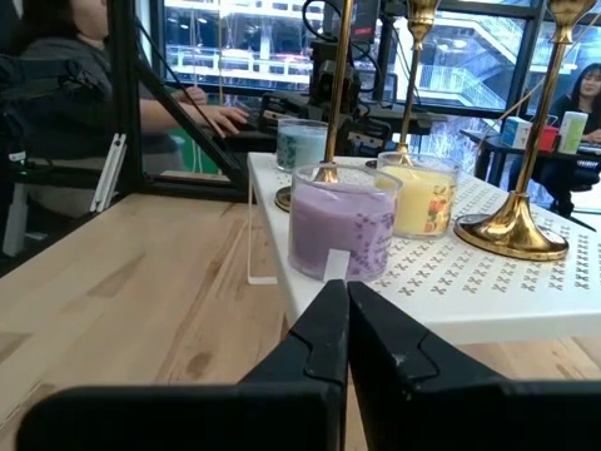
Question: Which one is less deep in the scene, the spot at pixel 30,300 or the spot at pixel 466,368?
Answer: The spot at pixel 466,368.

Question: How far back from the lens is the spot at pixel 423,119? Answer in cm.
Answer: 125.4 centimeters.

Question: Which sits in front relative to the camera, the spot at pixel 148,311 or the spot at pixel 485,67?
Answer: The spot at pixel 148,311.

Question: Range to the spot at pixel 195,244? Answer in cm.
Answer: 58.0 centimeters.

